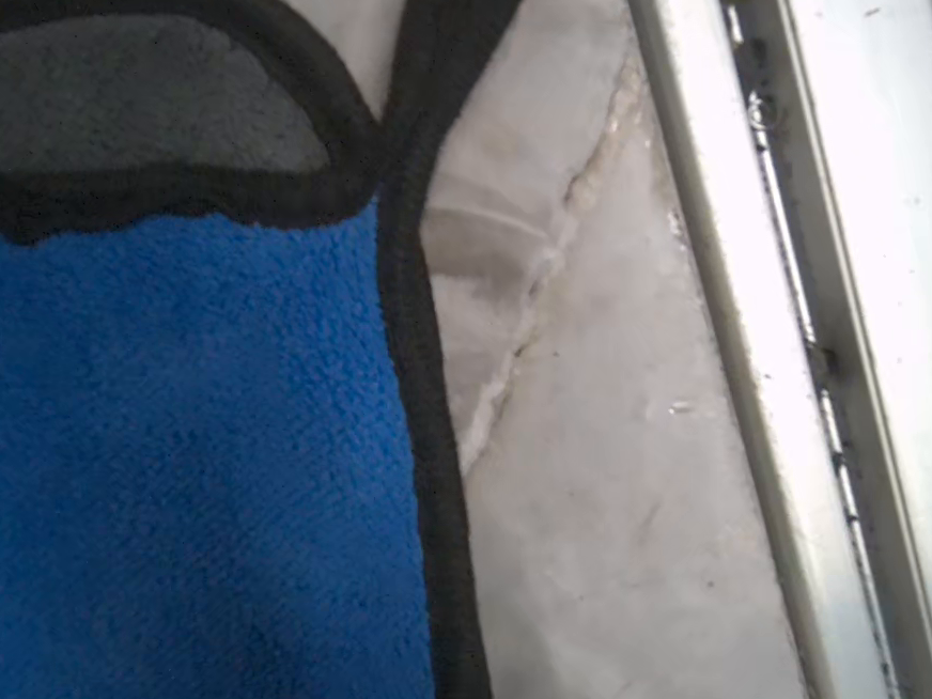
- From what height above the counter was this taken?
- 4.6 in
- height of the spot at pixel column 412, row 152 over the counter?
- 0.0 in
